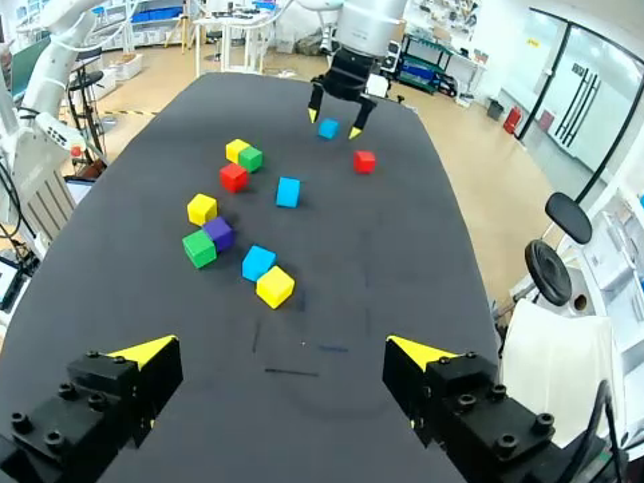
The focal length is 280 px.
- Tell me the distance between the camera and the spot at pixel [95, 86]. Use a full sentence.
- The camera is separated from the spot at pixel [95, 86] by 188.3 centimeters.
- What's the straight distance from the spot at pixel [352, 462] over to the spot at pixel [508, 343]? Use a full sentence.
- The 3D distance between the spot at pixel [352, 462] and the spot at pixel [508, 343] comes to 87.1 centimeters.
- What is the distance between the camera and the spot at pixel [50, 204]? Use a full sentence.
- The spot at pixel [50, 204] appears at a camera distance of 46.7 centimeters.
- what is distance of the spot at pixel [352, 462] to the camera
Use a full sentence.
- In this image, the depth of the spot at pixel [352, 462] is roughly 22.6 centimeters.
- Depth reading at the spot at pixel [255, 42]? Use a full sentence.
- The range from the camera to the spot at pixel [255, 42] is 245.0 centimeters.
